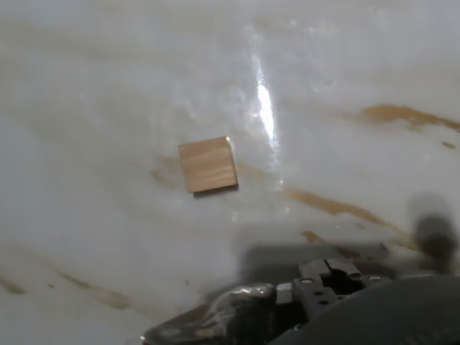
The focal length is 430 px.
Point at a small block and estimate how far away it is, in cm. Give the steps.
Location: (207, 158)
Edges: (183, 169), (233, 160)
Size in pixels = √((233 − 183)² + (169 − 160)²) = 51 px
Real size ≈ 3.0 cm
Distance = focal length × real size ÷ size in pixels = 430 × 3.0 ÷ 51 = 25.3 cm
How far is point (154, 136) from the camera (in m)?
0.29
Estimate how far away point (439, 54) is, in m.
0.28
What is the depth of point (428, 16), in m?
0.28
